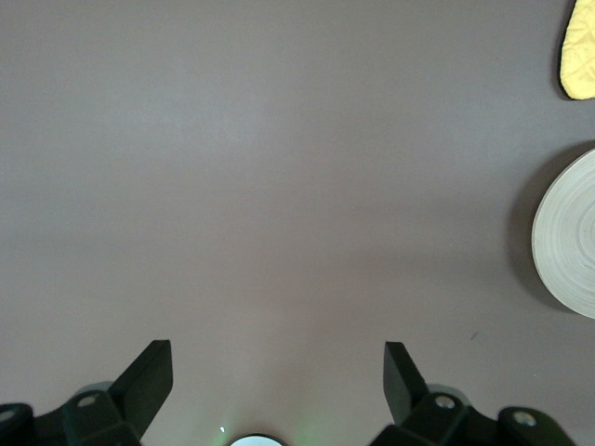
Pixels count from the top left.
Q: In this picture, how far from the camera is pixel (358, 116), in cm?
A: 58.6 cm
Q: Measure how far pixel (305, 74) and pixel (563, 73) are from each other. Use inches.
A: 15.6 in
